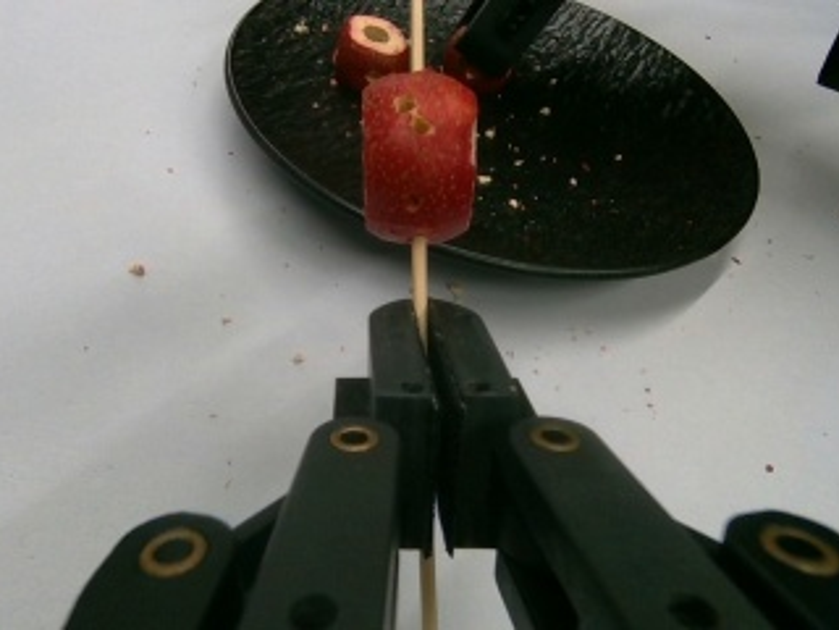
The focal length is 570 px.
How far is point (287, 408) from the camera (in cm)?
14.9
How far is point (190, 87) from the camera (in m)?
0.23
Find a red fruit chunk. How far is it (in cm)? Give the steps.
Pixel: (418, 103)
Edge pixels: (419, 72), (419, 234)
Apparent span = 234 - 72 = 162 px
True span ≈ 2.7 cm
Distance from the camera = focal length * true span / apparent span = 570 * 2.7 / 162 = 9.5 cm
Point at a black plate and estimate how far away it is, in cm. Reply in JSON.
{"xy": [620, 161], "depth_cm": 22.4}
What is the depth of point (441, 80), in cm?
9.5
